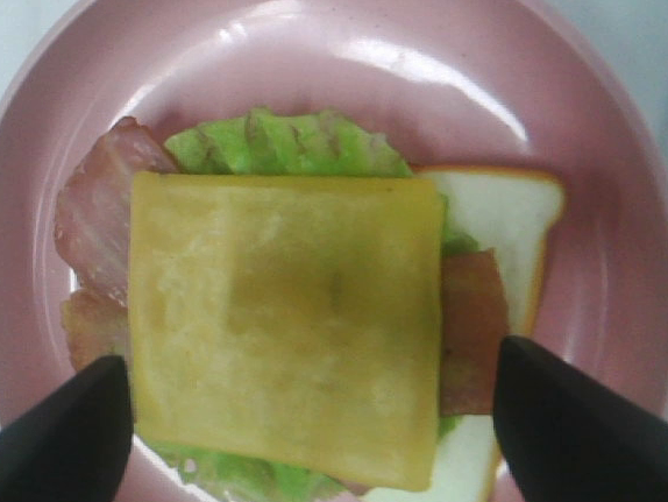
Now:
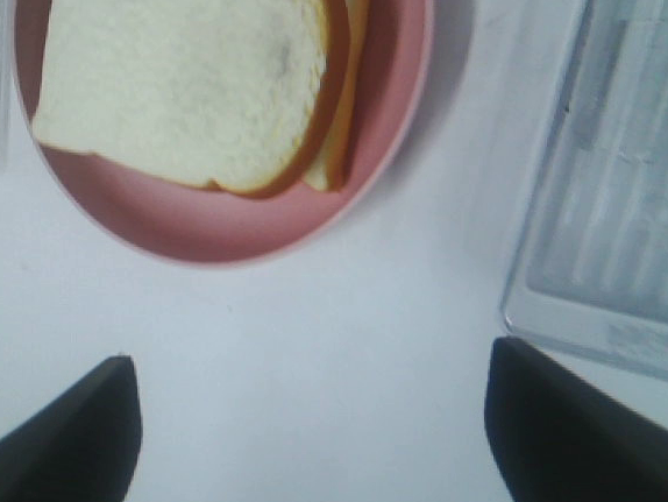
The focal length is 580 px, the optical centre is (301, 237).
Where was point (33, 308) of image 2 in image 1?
out of view
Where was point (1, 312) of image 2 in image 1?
out of view
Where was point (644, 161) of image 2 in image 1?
out of view
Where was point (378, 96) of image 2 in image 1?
hidden
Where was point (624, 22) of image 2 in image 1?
out of view
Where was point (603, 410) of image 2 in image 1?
on the gripper
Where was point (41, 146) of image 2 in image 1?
hidden
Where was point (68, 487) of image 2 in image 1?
on the gripper
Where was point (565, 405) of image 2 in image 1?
on the gripper
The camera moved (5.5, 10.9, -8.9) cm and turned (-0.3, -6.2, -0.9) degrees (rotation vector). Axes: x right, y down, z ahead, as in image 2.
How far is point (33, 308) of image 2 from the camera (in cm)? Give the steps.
Match in image 1: out of view, so can't triangulate
Estimated depth ≈ 35.3 cm
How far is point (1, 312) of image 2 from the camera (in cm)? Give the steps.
Match in image 1: out of view, so can't triangulate
Estimated depth ≈ 36.3 cm
